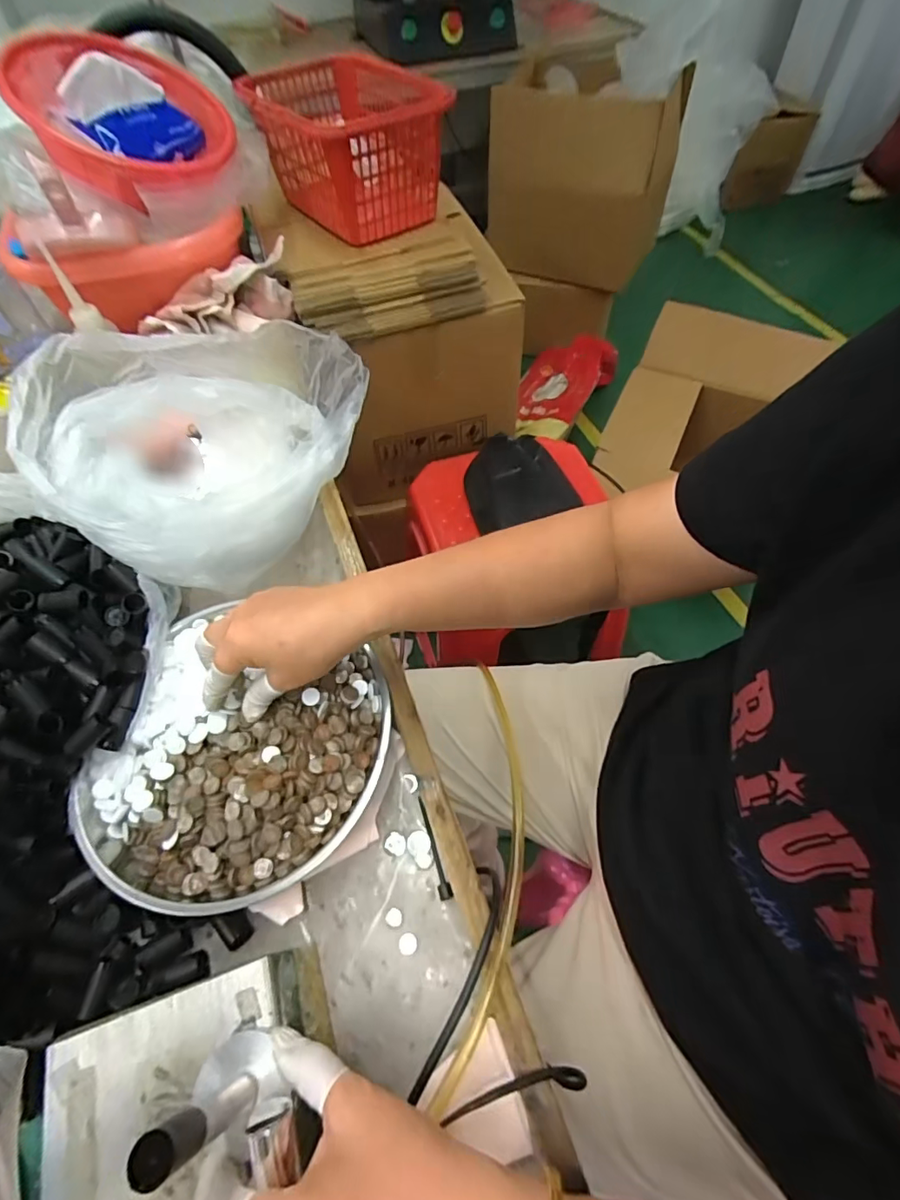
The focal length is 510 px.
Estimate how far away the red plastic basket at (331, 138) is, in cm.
71.4
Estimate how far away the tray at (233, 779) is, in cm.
38.4
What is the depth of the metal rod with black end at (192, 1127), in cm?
22.7
